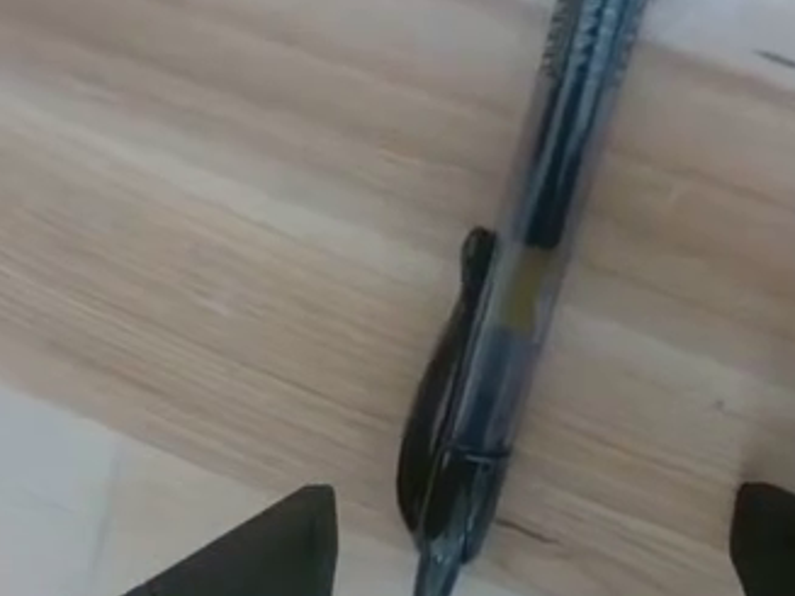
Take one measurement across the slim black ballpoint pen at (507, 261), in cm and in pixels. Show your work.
Real size ≈ 1.2 cm
Edge pixels: (465, 249), (562, 278)
Size in pixels = √((562 - 465)² + (278 - 249)²) = 101 px
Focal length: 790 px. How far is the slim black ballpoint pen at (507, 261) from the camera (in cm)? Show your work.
Distance from the camera = focal length · real size / size in pixels = 790 · 1.2 / 101 = 9.4 cm
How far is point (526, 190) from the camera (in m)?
0.089
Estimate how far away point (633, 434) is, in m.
0.099
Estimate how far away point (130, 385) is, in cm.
11.0
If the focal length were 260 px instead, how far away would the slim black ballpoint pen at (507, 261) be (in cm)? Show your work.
Distance from the camera = focal length · real size / size in pixels = 260 · 1.2 / 101 = 3.1 cm
